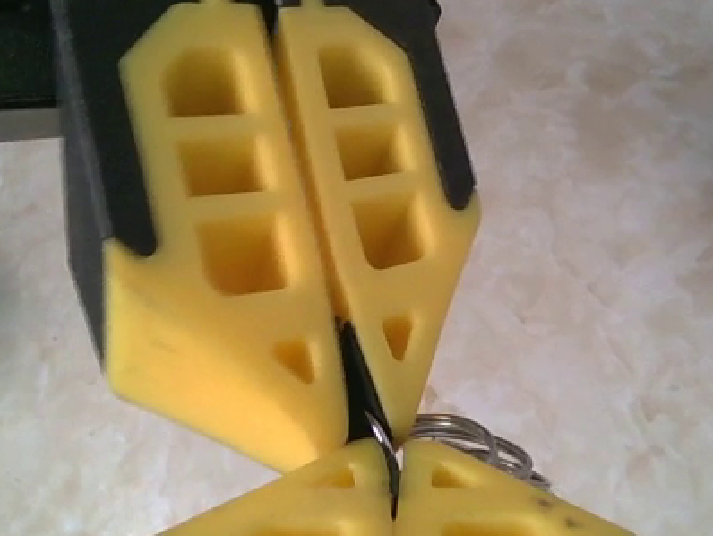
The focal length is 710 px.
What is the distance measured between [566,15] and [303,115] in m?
0.51

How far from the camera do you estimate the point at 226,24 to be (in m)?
0.09

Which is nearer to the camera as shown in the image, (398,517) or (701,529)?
(398,517)

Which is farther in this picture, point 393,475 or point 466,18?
point 466,18

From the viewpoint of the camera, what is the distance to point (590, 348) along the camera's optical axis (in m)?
0.39

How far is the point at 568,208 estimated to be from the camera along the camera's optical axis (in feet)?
1.45

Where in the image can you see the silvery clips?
(479, 436)

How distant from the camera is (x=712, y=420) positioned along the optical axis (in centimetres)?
35.0

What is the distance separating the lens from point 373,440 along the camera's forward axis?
9.1 cm

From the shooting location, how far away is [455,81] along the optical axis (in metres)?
0.54

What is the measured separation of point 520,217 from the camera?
0.45 m

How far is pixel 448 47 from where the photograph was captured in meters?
0.56

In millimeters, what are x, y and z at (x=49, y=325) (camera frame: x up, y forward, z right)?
(-40, 515, -218)

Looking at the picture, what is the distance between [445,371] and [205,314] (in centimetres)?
33.4

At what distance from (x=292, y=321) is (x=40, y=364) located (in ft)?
1.52

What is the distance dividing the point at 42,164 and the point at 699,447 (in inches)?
21.89

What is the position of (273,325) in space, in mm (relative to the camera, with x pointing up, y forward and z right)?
(-7, 88, -10)

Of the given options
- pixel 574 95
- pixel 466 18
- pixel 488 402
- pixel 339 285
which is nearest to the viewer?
pixel 339 285
